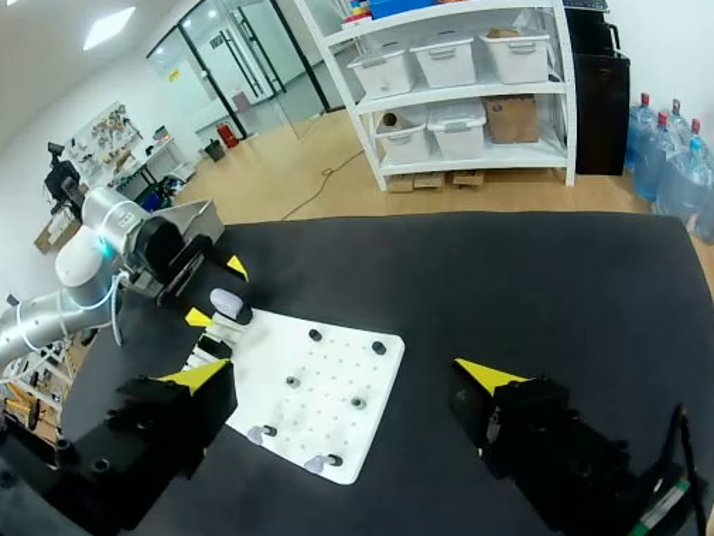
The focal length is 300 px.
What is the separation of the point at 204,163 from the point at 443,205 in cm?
416.0

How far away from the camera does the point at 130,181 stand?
2985mm

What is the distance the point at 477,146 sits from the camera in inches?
54.56

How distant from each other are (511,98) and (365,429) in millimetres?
1599

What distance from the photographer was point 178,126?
3.742m

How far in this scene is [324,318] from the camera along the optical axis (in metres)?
0.358

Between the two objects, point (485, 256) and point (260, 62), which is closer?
point (485, 256)

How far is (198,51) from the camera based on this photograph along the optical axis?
2.960 meters

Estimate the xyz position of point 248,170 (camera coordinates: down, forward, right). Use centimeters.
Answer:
(-107.1, 302.0, -119.7)

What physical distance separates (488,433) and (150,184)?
444.0cm

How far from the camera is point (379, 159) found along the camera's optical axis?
6.007ft

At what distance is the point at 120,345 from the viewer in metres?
0.490

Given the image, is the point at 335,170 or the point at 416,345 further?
the point at 335,170

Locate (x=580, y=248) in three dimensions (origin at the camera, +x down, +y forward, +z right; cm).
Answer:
(-2.1, 28.1, 26.4)

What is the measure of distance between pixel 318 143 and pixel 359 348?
280.6 cm

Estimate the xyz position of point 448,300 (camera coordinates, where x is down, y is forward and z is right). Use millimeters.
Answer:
(35, 312, 99)

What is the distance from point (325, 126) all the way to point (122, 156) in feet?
9.493

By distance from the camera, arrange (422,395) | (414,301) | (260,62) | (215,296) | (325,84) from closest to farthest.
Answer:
(422,395) < (414,301) < (215,296) < (260,62) < (325,84)

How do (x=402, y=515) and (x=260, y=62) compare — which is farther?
(x=260, y=62)

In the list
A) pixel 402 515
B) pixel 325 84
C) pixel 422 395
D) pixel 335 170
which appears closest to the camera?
pixel 402 515

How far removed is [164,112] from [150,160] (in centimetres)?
88.0

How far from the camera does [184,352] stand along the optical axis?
405mm

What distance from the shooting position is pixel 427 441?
0.224m
